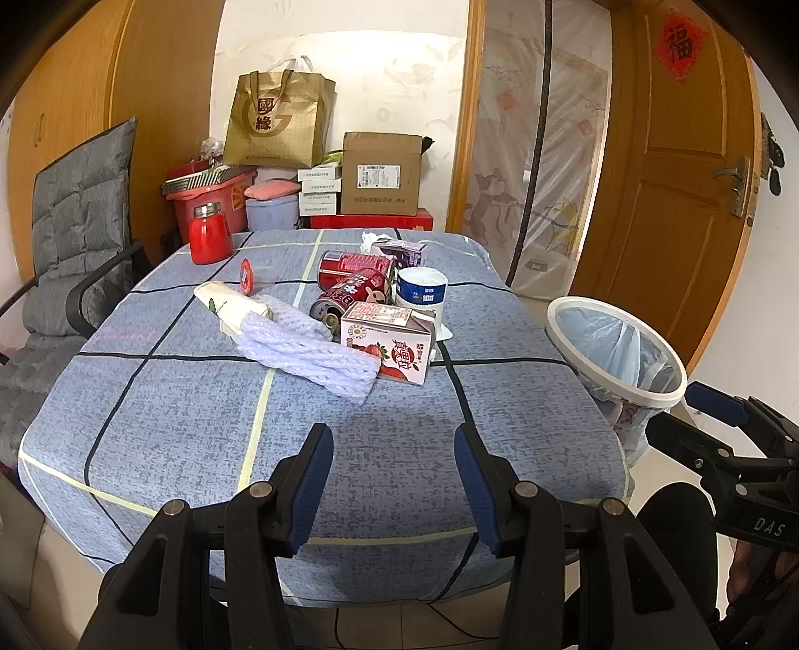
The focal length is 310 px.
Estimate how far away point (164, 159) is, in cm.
60.1
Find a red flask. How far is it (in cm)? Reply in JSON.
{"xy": [209, 231], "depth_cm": 42.9}
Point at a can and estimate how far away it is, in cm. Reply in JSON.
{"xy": [337, 265], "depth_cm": 34.8}
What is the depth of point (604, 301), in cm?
116.1
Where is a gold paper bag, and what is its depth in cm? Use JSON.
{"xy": [281, 111], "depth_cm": 62.1}
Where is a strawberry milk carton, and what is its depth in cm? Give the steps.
Pixel: (400, 335)
Edge pixels: (341, 332), (431, 350)
Size in pixels = √((431 − 341)² + (350 − 332)²) = 92 px
True size ≈ 7.2 cm
Depth = focal length × true size / size in pixels = 310 × 7.2 / 92 = 24.3 cm
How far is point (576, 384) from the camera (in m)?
0.271
